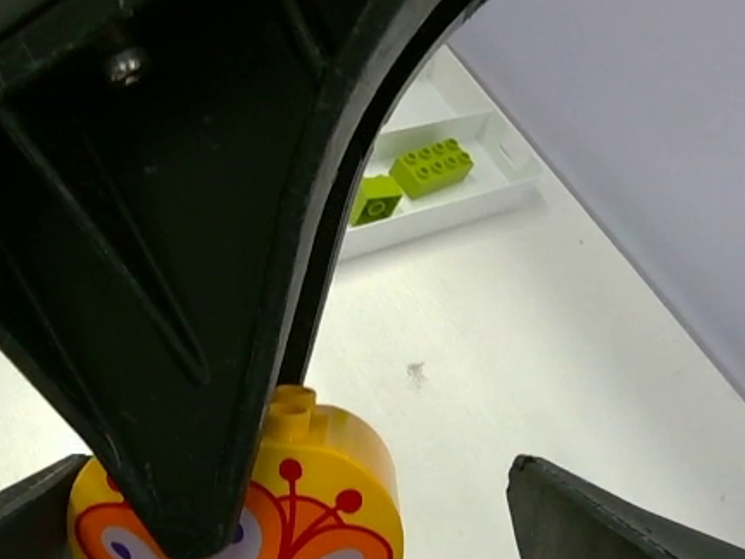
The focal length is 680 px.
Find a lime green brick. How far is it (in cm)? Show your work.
Location: (435, 166)
Endpoints: (424, 148), (439, 188)
Span in pixels = sqrt((439 - 424)^2 + (188 - 148)^2) = 43 px
Physical span ≈ 3.5 cm
Distance = focal length * physical span / span in pixels = 680 * 3.5 / 43 = 55.3 cm
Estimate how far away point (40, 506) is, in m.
0.12
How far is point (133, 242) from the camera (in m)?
0.10
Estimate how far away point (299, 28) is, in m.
0.08
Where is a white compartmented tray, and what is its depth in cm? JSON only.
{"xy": [442, 106], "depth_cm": 61.3}
